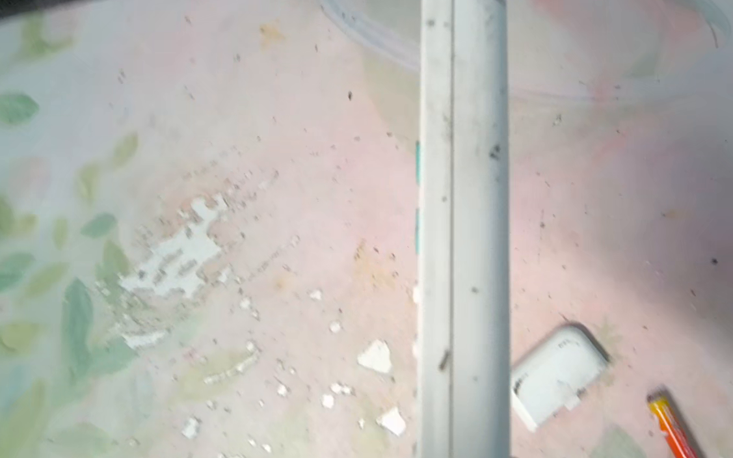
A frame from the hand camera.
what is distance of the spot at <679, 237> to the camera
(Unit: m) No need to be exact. 0.22 metres
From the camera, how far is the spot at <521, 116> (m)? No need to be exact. 0.27 metres
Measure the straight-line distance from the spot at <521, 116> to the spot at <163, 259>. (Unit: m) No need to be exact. 0.26 metres
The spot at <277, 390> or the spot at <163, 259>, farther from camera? the spot at <163, 259>
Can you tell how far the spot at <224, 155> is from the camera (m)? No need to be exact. 0.34 metres
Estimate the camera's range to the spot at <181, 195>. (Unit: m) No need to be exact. 0.34 metres
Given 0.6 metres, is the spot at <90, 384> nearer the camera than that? yes
